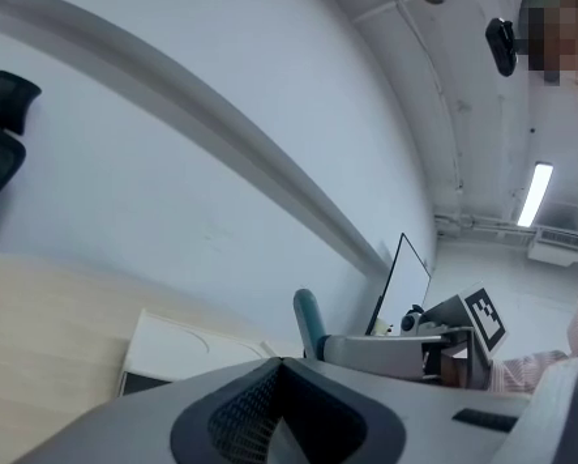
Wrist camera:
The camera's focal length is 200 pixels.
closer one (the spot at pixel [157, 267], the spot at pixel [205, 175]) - the spot at pixel [157, 267]
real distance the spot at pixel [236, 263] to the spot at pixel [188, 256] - 234 mm
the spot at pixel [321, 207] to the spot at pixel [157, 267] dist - 961 mm
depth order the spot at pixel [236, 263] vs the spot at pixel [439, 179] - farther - the spot at pixel [439, 179]
